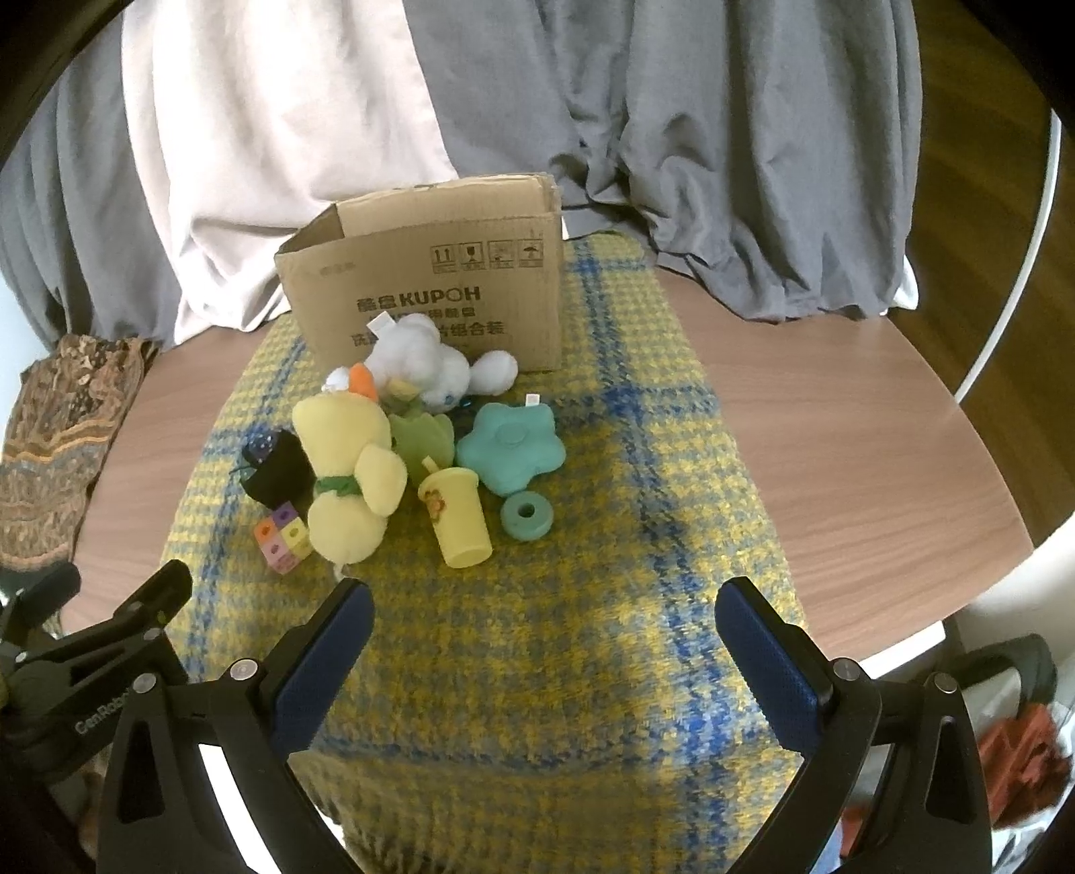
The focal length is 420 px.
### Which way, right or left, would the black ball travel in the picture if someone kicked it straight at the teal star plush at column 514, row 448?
right

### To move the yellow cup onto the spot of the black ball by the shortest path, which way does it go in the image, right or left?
left

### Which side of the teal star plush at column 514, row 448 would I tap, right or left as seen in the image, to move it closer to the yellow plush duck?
right

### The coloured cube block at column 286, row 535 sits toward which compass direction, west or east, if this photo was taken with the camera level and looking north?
west

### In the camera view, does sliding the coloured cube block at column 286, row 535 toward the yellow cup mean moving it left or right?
right

